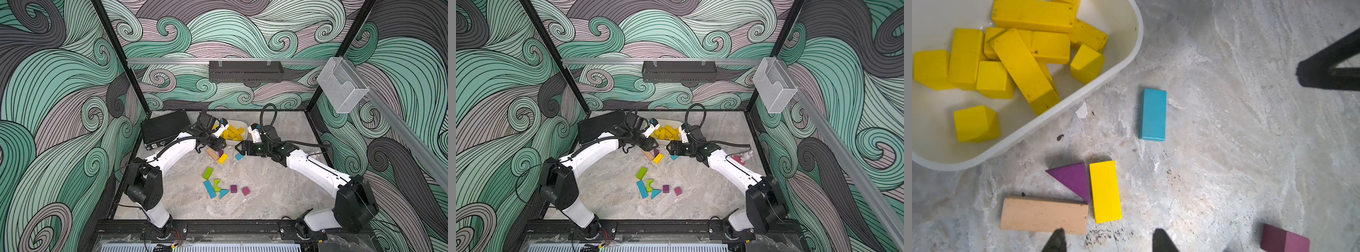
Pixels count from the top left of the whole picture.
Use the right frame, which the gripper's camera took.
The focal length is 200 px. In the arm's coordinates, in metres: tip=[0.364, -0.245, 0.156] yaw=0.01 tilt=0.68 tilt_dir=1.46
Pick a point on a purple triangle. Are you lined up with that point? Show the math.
Purple triangle: pixel (1072, 180)
Spot straight below the gripper: (1097, 195)
Gap right in the image ≈ -0.026 m
Gap up in the image ≈ 0.016 m
Image right, in the arm's axes = (cos(yaw), sin(yaw)) = (cos(0.01), sin(0.01)) = (1.000, 0.010)
Image up, in the arm's axes = (-sin(yaw), cos(yaw)) = (-0.010, 1.000)
Move = gap right · image right + gap up · image up = -0.026 · (1.000, 0.010) + 0.016 · (-0.010, 1.000) = (-0.026, 0.016) m
Target = tip + move = (0.364, -0.245) + (-0.026, 0.016) = (0.338, -0.229) m
Distance to move = √((-0.026)² + 0.016²) = 0.031 m
Lined up (within 0.02 m)? 0.031 ≥ 0.02, so no
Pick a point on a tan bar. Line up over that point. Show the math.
Tan bar: pixel (1044, 216)
Spot straight below the gripper: (1097, 195)
Gap right in the image ≈ -0.056 m
Gap up in the image ≈ -0.018 m
Image right, in the arm's axes = (cos(yaw), sin(yaw)) = (cos(0.01), sin(0.01)) = (1.000, 0.010)
Image up, in the arm's axes = (-sin(yaw), cos(yaw)) = (-0.010, 1.000)
Move = gap right · image right + gap up · image up = -0.056 · (1.000, 0.010) + (-0.018) · (-0.010, 1.000) = (-0.056, -0.019) m
Target = tip + move = (0.364, -0.245) + (-0.056, -0.019) = (0.308, -0.264) m
Distance to move = √((-0.056)² + (-0.019)²) = 0.059 m
Already lined up (within 0.02 m)? 0.059 ≥ 0.02, so no
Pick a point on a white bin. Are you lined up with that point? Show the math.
White bin: pixel (918, 131)
Spot straight below the gripper: (1097, 195)
Gap right in the image ≈ -0.165 m
Gap up in the image ≈ 0.061 m
Image right, in the arm's axes = (cos(yaw), sin(yaw)) = (cos(0.01), sin(0.01)) = (1.000, 0.010)
Image up, in the arm's axes = (-sin(yaw), cos(yaw)) = (-0.010, 1.000)
Move = gap right · image right + gap up · image up = -0.165 · (1.000, 0.010) + 0.061 · (-0.010, 1.000) = (-0.166, 0.059) m
Target = tip + move = (0.364, -0.245) + (-0.166, 0.059) = (0.198, -0.186) m
Distance to move = √((-0.166)² + 0.059²) = 0.176 m
Lined up (within 0.02 m)? 0.176 ≥ 0.02, so no
